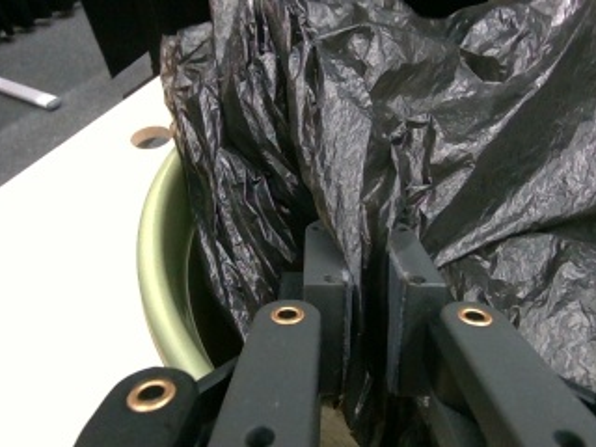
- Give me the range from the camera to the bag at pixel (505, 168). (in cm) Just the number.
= 15.7
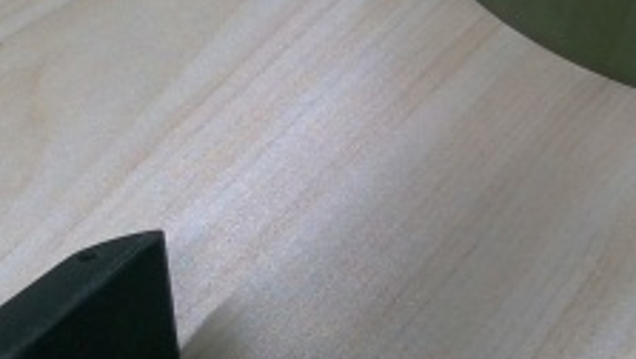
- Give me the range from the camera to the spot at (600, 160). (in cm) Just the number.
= 10.9
